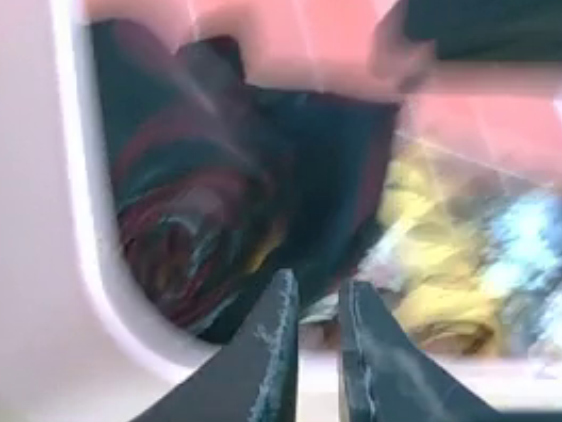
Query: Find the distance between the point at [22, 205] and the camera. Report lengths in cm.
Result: It's 22.1 centimetres away.
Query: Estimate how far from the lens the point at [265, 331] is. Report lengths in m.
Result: The point at [265, 331] sits about 0.119 metres away.
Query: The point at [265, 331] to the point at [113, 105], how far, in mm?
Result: 121 millimetres
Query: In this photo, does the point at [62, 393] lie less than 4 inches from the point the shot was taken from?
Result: No.
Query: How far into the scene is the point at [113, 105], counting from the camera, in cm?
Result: It's 22.4 centimetres away.
